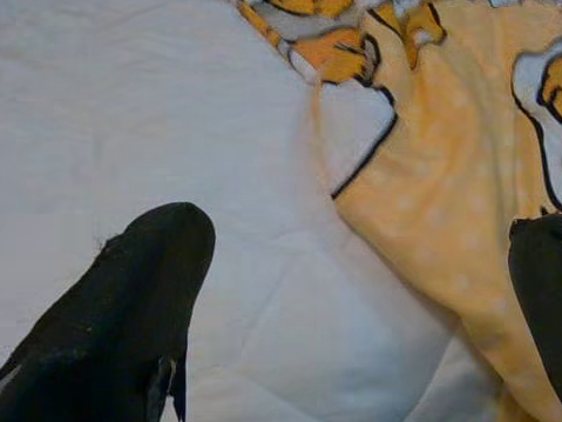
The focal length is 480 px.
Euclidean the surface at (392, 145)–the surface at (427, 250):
3.4 inches
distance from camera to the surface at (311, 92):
19.1 inches
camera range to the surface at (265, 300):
13.2 inches
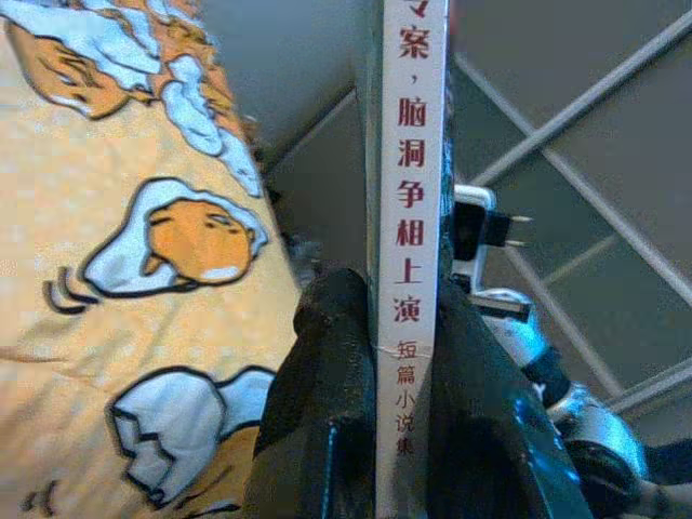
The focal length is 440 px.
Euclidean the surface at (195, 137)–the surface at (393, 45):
23.6 inches
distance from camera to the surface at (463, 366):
2.5 inches
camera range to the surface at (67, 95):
17.7 inches
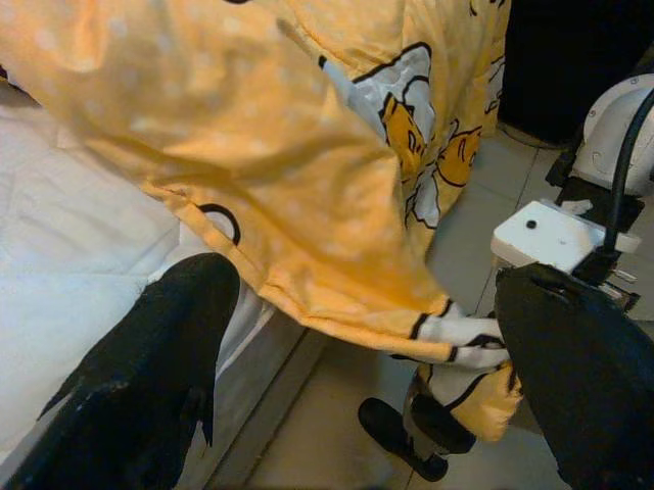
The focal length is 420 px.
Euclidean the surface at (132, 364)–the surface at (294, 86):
10.2 inches
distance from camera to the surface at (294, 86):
11.3 inches
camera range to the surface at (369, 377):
33.7 inches
